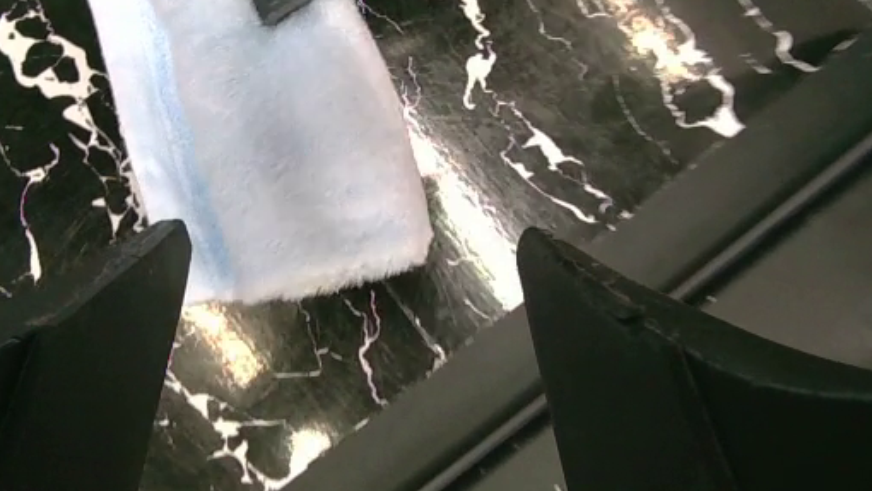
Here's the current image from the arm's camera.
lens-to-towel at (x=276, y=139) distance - 19.7 centimetres
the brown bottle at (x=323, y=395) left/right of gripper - not in frame
